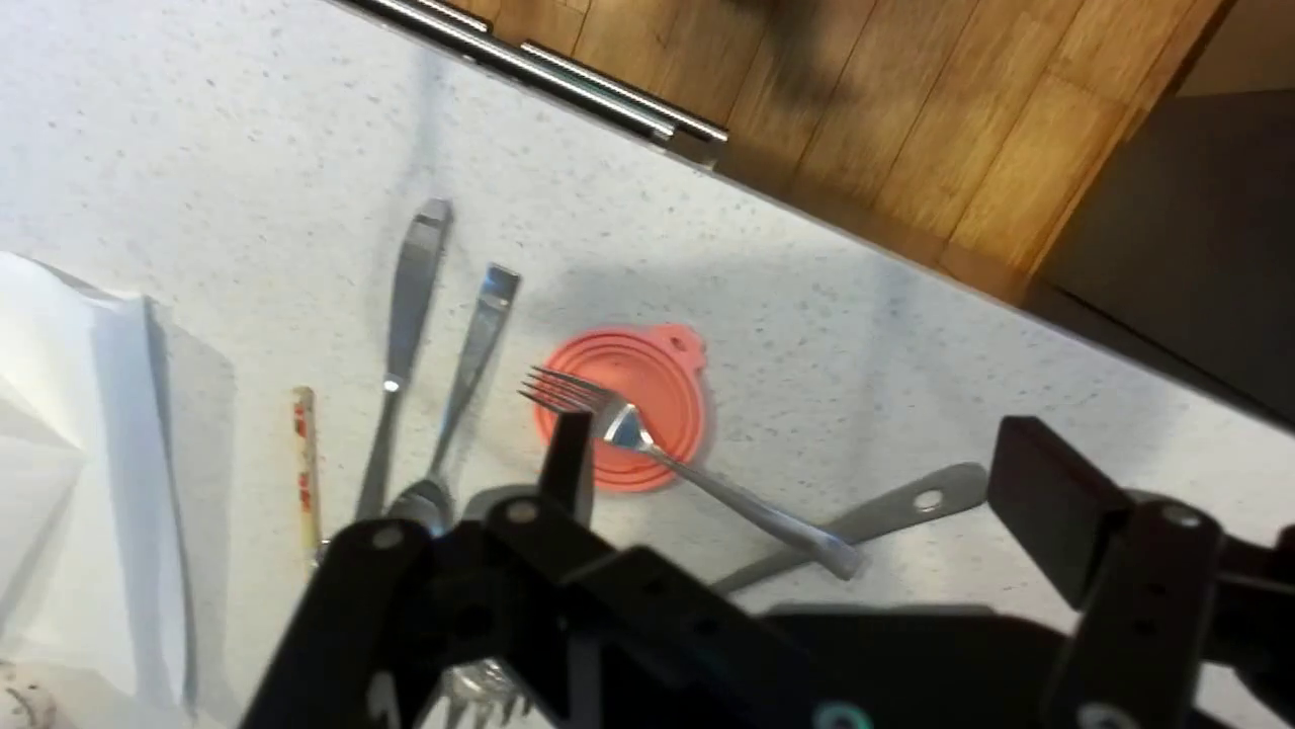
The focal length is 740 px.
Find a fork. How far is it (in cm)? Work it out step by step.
Pixel: (564, 393)
Endpoints: (531, 372), (860, 561)
Size in the image = sqrt((860 - 531)**2 + (561 - 372)**2) = 379 px
Physical size ~ 20.2 cm
Depth = focal length * physical size / size in the image = 740 * 20.2 / 379 = 39.4 cm
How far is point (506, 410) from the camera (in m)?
0.410
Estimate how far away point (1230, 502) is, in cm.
36.7
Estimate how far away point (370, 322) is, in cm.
40.6
